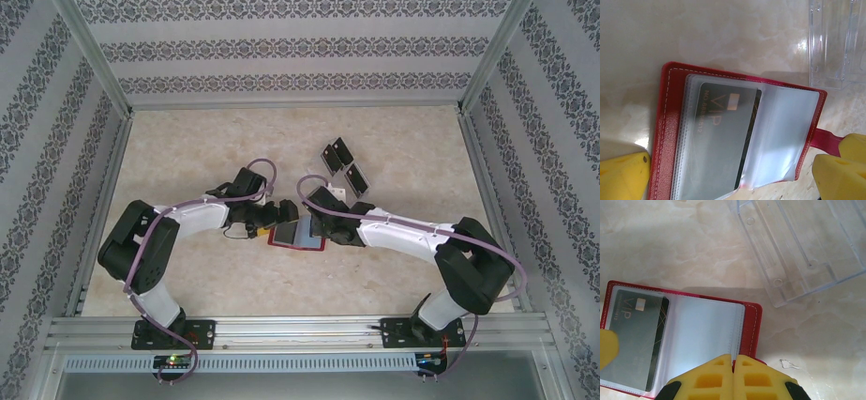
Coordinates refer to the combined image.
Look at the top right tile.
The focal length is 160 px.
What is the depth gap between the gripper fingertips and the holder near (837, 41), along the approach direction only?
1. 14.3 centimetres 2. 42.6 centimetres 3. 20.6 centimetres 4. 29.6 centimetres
1.
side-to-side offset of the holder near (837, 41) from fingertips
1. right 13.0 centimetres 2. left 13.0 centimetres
1.
